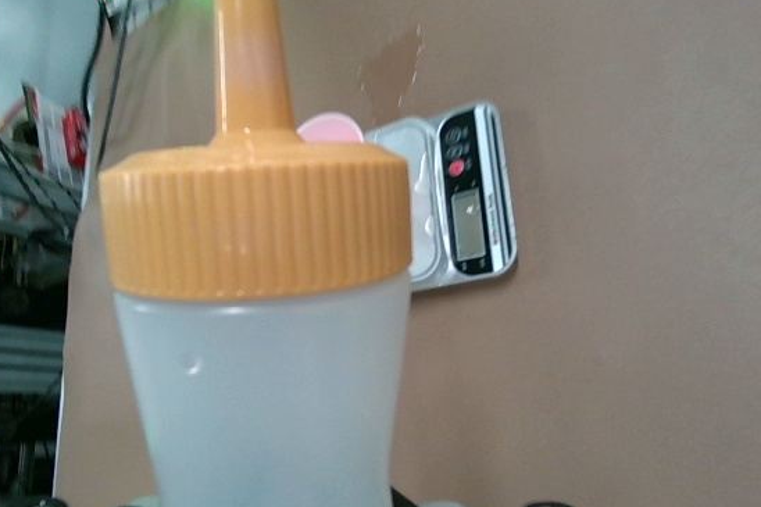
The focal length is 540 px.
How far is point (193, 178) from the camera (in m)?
0.073
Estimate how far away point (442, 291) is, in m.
0.442
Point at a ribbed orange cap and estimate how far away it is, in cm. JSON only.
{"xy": [260, 214], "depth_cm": 7.3}
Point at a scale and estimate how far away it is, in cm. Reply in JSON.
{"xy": [460, 196], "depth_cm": 42.7}
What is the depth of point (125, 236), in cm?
8.0
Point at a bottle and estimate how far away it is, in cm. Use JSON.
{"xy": [260, 242], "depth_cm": 7.3}
